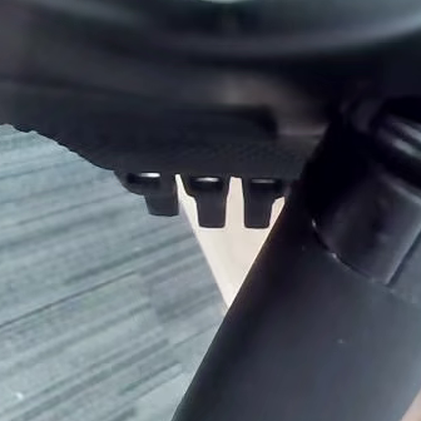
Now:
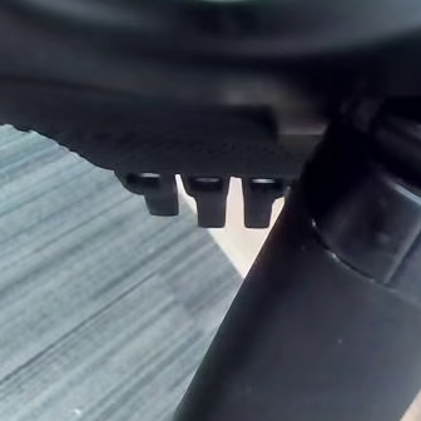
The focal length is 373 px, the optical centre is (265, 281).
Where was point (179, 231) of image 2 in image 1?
[169, 236]
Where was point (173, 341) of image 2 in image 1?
[137, 344]
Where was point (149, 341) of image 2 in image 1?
[112, 338]
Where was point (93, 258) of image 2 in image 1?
[76, 243]
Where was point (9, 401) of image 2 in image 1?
out of view
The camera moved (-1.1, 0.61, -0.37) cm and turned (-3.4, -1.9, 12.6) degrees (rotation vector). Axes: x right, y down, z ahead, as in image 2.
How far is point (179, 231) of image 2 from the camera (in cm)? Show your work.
In image 1: (169, 236)
Lens distortion: small
Without the rotation = (169, 236) rotated by (3.4, 1.9, -12.6) degrees = (171, 235)
Shift in x = 171 − 179 = -8 px, too small to triangulate
Estimated depth ≈ 65.6 cm
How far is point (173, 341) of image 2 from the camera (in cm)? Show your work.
In image 1: (137, 344)
Lens distortion: small
Without the rotation = (137, 344) rotated by (3.4, 1.9, -12.6) degrees = (166, 346)
Shift in x = 166 − 173 = -7 px, too small to triangulate
Estimated depth ≈ 62.4 cm
